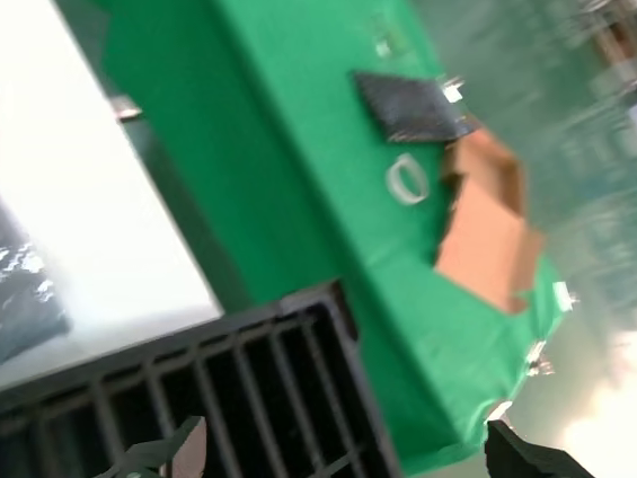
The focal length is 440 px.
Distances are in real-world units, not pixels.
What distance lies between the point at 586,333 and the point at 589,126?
2.520 m

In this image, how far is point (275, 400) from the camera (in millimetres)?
403

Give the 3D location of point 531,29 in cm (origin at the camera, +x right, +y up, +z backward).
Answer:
(216.3, 212.3, -447.9)

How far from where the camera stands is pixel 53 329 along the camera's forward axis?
0.423 metres

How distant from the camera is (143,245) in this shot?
0.506 m

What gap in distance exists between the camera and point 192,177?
96.8 cm

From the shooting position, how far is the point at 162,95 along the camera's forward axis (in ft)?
3.054

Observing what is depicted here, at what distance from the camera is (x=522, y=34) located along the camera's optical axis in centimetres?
427.8

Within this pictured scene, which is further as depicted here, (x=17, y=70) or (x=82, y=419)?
(x=17, y=70)

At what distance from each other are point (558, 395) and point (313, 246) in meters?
2.403

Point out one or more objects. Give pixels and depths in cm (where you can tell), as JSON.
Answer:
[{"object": "bag", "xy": [3, 291], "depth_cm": 40.2}, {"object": "tape ring", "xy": [406, 178]}]

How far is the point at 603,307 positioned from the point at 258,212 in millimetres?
3315

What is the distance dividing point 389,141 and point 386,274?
0.289m

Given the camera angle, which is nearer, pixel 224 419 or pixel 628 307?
pixel 224 419

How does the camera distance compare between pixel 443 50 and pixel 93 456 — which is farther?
pixel 443 50

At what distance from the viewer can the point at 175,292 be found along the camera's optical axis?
50.8 centimetres

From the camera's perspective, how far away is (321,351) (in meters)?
0.429

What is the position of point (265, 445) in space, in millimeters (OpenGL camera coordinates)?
(-45, -176, -370)
